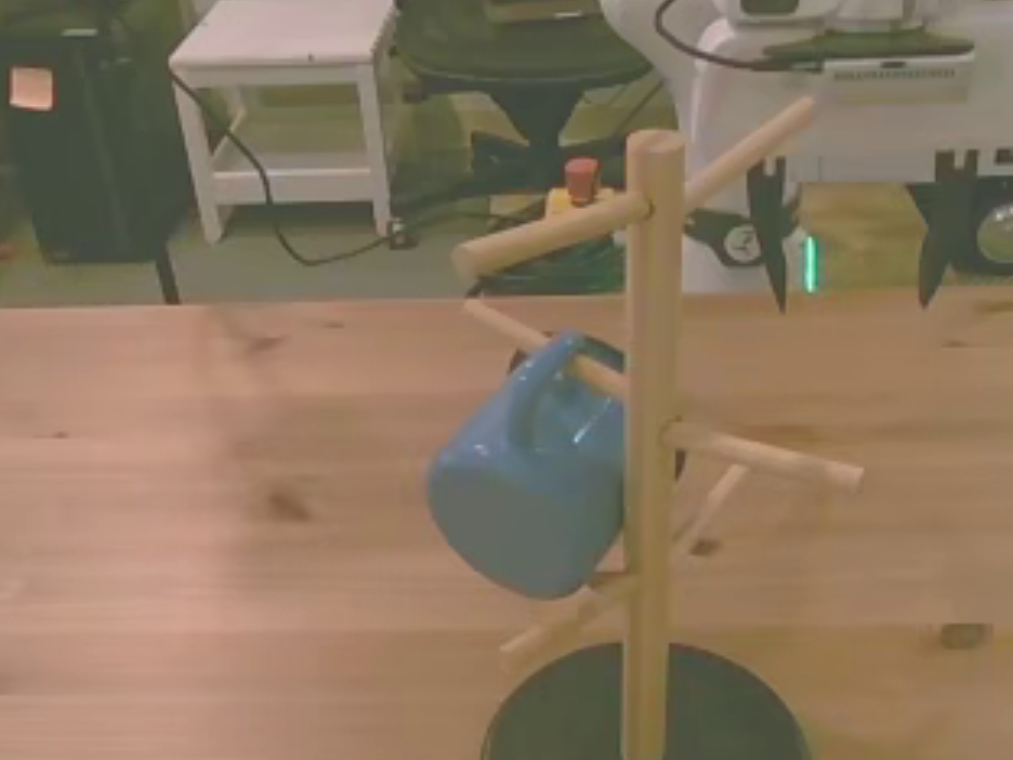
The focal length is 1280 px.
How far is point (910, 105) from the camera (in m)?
0.709
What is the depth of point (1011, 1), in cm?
69.6
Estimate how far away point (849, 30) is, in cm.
68.3
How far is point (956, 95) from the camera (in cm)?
70.6
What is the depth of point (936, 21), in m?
0.689
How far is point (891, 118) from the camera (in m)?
0.713
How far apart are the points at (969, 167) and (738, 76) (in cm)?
14.5
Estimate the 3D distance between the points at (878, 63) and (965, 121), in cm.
6.0
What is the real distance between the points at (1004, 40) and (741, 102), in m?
0.143
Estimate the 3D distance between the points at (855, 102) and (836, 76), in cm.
1.8
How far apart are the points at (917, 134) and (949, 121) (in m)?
0.019
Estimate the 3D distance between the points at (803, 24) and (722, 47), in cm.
4.4
